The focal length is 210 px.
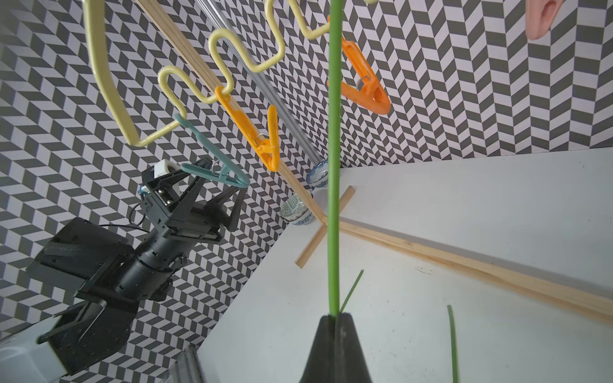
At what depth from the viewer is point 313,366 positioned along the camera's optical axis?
6.5 centimetres

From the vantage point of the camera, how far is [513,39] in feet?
1.05

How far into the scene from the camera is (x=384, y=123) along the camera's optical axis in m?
0.57

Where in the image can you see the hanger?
[99, 59]

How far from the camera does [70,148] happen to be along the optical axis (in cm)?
47.5

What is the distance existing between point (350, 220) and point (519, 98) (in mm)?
389

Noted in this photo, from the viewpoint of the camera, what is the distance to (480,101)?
40.2cm

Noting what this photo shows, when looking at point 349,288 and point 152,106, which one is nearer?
point 349,288

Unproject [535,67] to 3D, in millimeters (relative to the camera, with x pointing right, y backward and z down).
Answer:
(329, -327, -190)

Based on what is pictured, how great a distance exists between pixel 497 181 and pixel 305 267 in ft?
1.44

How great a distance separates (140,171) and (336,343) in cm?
68.6

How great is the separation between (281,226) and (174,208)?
1.892 feet

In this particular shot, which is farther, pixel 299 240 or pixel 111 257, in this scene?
pixel 299 240

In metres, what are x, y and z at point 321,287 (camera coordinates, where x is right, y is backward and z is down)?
(0.001, -0.474, 0.181)

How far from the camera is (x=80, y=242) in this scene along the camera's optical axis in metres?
0.26

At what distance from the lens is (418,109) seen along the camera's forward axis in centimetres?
48.4

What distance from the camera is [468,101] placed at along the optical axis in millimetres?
414

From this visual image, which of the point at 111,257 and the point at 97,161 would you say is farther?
the point at 97,161
